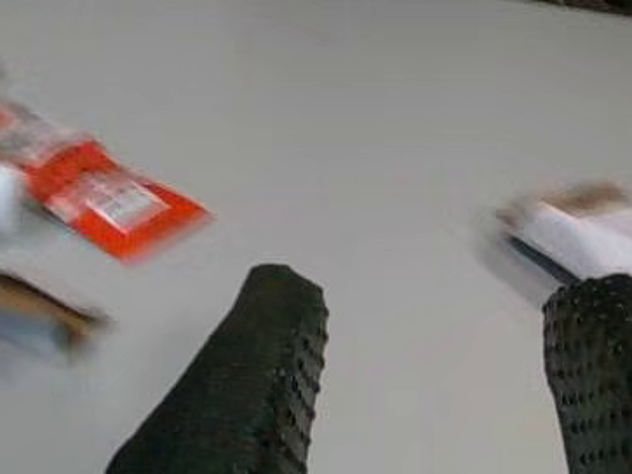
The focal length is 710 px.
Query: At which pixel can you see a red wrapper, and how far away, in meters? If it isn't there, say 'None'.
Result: column 89, row 192, 0.329 metres
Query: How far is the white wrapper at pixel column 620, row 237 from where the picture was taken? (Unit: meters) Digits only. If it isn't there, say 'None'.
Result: 0.295
